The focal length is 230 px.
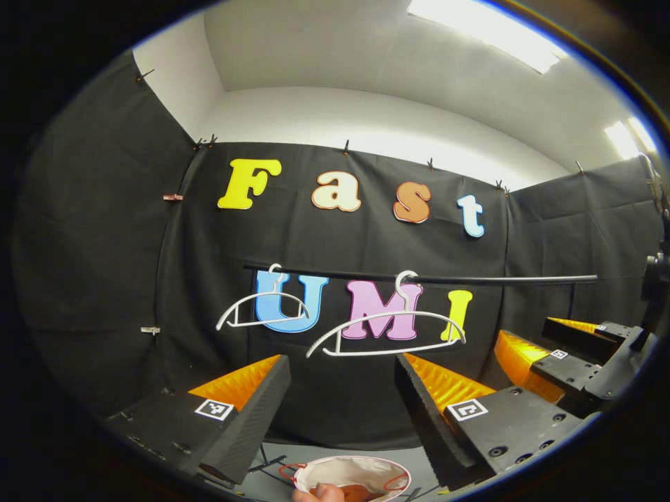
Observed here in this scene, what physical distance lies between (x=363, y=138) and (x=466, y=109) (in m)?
1.366

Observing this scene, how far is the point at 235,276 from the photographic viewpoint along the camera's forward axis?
92.7 centimetres

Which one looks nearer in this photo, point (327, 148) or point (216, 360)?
point (216, 360)

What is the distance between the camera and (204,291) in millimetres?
890

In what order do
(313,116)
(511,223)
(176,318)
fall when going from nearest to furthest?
1. (176,318)
2. (511,223)
3. (313,116)

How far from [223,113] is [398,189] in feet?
6.340

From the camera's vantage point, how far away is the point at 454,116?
1665 millimetres

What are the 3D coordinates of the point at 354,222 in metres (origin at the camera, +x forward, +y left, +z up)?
(1.004, -0.090, 0.150)

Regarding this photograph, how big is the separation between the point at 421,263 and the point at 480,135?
6.259 ft

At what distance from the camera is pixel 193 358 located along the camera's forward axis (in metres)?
0.802

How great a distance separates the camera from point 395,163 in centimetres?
109.2

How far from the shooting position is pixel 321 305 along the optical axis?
912mm

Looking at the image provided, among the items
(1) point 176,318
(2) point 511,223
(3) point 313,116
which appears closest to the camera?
(1) point 176,318

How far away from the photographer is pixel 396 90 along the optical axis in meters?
1.650

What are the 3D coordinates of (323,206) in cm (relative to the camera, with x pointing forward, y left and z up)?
(102.0, 5.4, 23.8)

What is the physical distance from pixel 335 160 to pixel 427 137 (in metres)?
1.115

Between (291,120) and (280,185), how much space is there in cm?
105.3

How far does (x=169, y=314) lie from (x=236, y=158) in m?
0.974

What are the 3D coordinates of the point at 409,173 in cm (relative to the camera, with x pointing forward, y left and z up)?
(107.8, -39.4, 47.4)

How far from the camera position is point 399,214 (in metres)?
1.017

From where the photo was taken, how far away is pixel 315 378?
32.92 inches

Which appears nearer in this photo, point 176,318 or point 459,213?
point 176,318

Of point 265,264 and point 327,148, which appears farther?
point 327,148
